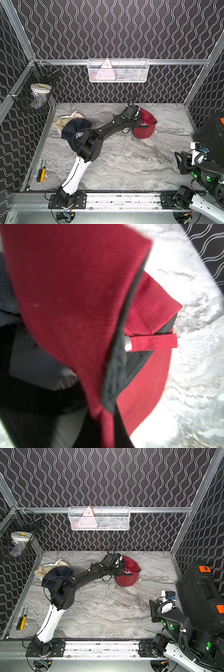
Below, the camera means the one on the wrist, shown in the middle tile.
In the real world, how wide is the red back strap seen at 154,341?
Answer:
1.7cm.
